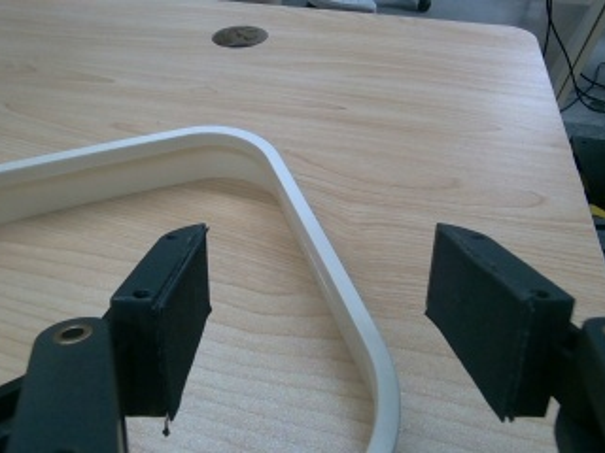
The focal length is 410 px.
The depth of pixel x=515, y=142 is 0.25 metres.
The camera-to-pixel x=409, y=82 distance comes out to 0.30 metres.
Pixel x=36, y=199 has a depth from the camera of 0.20 metres.
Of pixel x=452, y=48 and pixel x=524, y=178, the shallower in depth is pixel x=524, y=178.
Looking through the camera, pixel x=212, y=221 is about 0.20 metres away.
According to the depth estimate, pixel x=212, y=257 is 0.19 metres from the camera.
